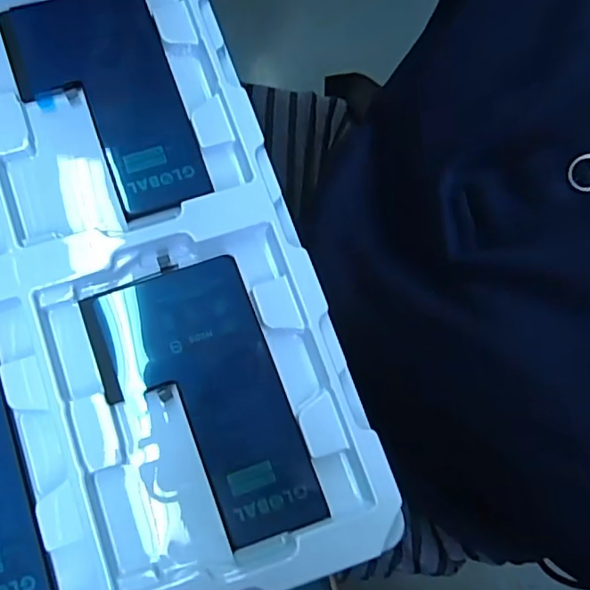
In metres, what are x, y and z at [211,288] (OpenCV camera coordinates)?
(-0.035, -0.002, 0.217)

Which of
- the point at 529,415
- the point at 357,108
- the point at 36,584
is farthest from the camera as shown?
the point at 357,108

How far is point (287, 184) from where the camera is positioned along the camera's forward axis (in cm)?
46.8

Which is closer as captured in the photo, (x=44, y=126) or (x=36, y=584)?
(x=36, y=584)

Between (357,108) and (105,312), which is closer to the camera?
(105,312)

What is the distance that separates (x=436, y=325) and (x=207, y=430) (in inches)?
4.70

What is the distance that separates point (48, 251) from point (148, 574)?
0.416 feet

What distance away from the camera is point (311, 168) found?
0.459 m

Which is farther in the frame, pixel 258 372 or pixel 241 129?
pixel 241 129

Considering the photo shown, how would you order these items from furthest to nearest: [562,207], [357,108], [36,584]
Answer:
[357,108]
[562,207]
[36,584]

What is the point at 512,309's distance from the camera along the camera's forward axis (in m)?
0.228

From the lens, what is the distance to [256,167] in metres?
0.229

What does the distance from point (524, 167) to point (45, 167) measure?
0.188 m

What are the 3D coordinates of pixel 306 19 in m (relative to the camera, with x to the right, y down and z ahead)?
(0.012, -0.639, 1.344)

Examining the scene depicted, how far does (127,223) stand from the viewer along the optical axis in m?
0.222

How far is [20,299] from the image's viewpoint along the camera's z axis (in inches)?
7.71

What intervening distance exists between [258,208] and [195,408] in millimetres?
84

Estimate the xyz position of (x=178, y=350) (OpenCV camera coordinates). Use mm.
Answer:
(-47, 22, 208)

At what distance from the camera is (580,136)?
19.7cm

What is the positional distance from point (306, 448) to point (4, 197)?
0.513ft

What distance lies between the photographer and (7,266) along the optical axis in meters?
0.198

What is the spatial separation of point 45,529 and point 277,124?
39.8cm

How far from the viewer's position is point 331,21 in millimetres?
1360
